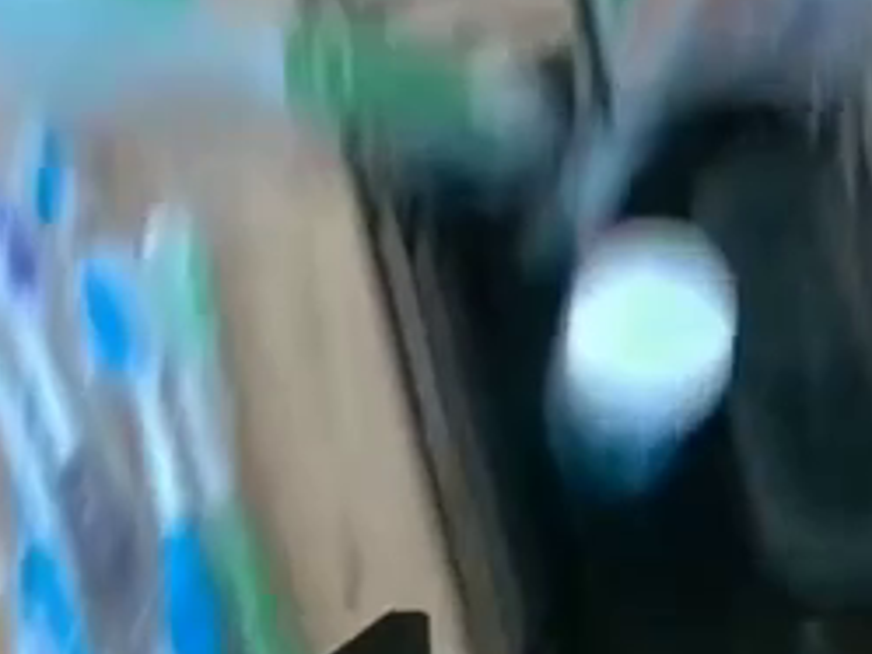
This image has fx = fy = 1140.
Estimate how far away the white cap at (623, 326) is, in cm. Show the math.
True size ≈ 2.2 cm
Endpoints: (564, 322), (732, 336)
Apparent size = √((732 - 564)² + (336 - 322)²) = 169 px
Depth = focal length × true size / apparent size = 1140 × 2.2 / 169 = 14.8 cm
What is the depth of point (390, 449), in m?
0.263
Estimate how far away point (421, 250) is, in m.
0.258
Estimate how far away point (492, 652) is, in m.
0.259
